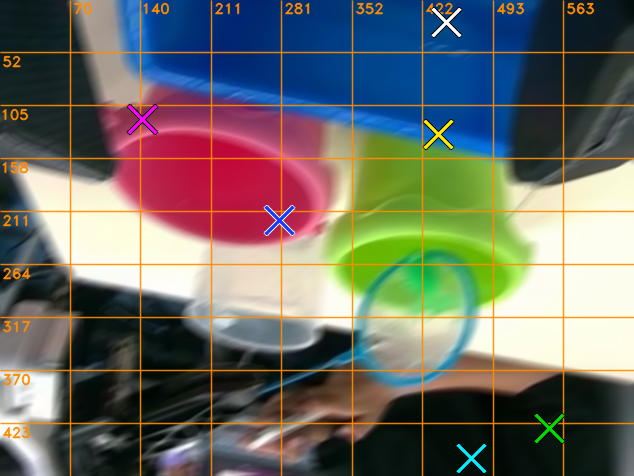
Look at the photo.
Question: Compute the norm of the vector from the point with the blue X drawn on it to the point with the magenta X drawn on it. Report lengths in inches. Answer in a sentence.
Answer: The distance of the point with the blue X drawn on it from the point with the magenta X drawn on it is about 4 inches.

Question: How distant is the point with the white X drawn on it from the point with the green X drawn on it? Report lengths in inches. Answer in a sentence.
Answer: The distance of the point with the green X drawn on it from the point with the white X drawn on it is about 28 inches.

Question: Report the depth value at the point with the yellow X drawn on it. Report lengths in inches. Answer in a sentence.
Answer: The estimated depth of the point with the yellow X drawn on it from the camera is 10 inches.

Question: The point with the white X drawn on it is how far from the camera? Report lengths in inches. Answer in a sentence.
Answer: Relative to the camera, the point with the white X drawn on it sits at a depth of 11 inches.

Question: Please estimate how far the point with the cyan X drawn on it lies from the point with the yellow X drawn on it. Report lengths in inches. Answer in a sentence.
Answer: In the real scene, the point with the cyan X drawn on it and the point with the yellow X drawn on it are separated by 30 inches, point to point.

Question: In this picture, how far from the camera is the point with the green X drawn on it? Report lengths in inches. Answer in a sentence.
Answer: The distance between the lens and the point with the green X drawn on it is 33 inches.

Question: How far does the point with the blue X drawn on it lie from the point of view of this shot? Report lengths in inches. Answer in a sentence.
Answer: From the look of it, the point with the blue X drawn on it is 13 inches from the camera.

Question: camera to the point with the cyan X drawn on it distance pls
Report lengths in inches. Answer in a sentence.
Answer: The point with the cyan X drawn on it appears at a camera distance of 36 inches.

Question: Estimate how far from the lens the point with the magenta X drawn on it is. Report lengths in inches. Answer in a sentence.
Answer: The distance between the lens and the point with the magenta X drawn on it is 10 inches.

